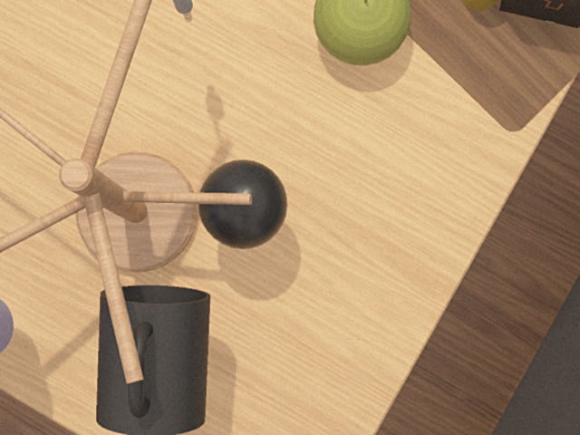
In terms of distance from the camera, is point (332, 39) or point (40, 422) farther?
point (40, 422)

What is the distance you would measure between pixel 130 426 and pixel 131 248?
0.600 feet

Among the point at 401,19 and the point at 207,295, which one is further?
the point at 401,19

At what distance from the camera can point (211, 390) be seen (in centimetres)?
75.8

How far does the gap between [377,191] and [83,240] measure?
247 mm

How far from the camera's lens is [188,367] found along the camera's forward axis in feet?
2.040

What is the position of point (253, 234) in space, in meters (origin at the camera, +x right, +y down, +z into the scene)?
(-0.026, 0.012, 0.661)

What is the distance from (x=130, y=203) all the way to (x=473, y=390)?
1.041 m

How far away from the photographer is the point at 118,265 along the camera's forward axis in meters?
0.754

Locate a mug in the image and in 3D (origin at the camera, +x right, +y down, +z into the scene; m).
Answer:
(165,366), at (-0.083, 0.099, 0.612)

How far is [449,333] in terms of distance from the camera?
1.587 metres

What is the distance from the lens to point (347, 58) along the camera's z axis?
2.422 ft

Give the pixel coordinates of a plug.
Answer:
[184,8]

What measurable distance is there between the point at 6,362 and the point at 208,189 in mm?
244

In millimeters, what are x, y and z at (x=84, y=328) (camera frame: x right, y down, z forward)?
(-170, 92, 763)

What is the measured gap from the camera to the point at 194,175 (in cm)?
77.5

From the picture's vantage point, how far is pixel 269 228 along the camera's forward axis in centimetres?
66.6

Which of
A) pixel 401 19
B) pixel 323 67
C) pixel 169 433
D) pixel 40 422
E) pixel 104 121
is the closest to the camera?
pixel 104 121

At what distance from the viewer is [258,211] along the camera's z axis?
0.655m
